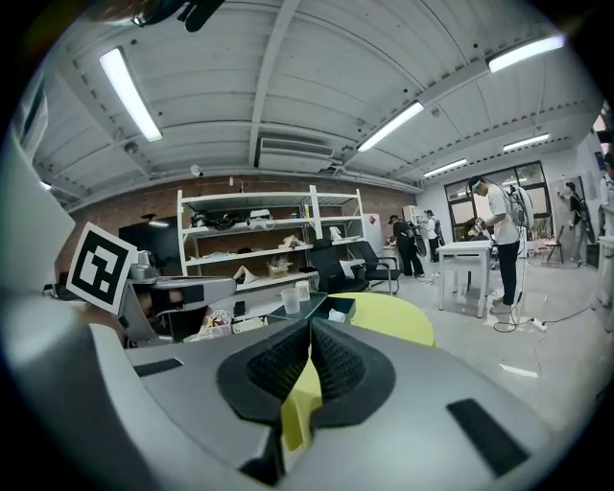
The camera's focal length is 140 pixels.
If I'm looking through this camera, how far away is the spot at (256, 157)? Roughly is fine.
256 centimeters
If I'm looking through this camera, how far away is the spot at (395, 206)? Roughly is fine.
449 centimeters
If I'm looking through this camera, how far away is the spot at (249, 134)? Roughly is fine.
201 centimeters
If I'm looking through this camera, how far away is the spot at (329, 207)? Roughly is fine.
333 centimeters
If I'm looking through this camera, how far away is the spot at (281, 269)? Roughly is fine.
220 centimeters
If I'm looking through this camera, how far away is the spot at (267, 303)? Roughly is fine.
239 centimeters
